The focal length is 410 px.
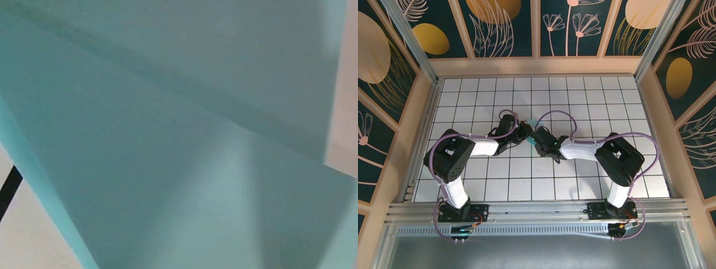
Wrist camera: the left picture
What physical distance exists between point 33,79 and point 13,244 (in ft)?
0.145

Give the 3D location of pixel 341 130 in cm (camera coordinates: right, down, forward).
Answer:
(4.8, -0.1, 11.8)

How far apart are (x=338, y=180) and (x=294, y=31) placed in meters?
0.046

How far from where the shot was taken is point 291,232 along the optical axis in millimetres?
106

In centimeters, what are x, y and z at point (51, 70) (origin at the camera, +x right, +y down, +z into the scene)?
(-3.4, -1.7, 11.2)

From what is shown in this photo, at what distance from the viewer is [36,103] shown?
110 mm

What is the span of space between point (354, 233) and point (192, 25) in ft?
0.249

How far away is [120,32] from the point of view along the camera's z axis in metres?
0.119

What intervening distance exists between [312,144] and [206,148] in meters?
0.032

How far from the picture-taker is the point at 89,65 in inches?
4.49

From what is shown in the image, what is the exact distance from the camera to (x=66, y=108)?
0.110 metres

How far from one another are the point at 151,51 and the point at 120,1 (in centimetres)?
1.7

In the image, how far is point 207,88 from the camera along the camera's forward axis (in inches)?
4.63

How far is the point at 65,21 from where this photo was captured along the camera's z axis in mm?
119

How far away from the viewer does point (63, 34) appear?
118mm

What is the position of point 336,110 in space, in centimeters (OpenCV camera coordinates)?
(4.7, -0.7, 11.9)

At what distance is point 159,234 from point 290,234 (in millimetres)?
35

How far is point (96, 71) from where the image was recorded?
11.4 cm
